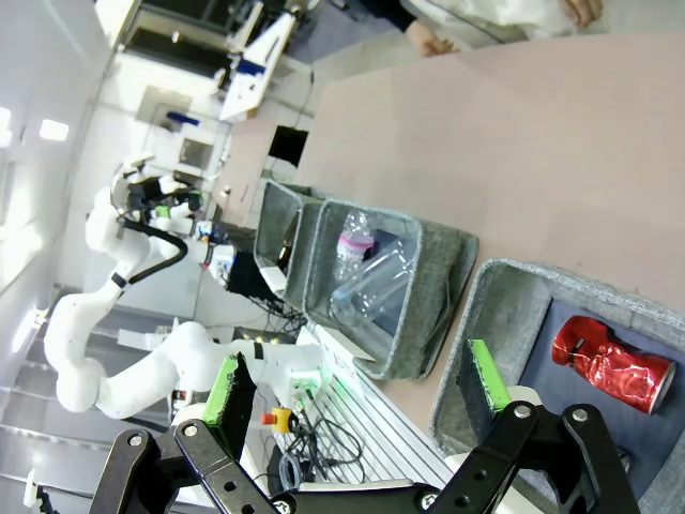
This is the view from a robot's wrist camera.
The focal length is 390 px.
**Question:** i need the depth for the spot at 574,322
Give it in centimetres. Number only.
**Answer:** 33.0

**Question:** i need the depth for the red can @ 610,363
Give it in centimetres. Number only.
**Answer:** 28.0

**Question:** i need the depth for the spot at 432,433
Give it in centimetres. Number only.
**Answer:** 40.3

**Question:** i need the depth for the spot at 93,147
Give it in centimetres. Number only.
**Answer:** 477.6

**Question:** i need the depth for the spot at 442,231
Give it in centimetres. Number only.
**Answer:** 48.3

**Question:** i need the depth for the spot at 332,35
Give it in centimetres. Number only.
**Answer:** 352.8

